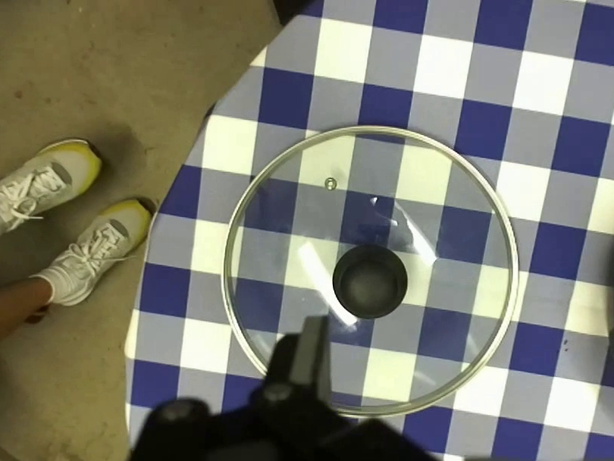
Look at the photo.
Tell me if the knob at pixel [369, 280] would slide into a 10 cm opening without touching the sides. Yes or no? yes
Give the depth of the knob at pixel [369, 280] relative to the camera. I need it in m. 0.415 m
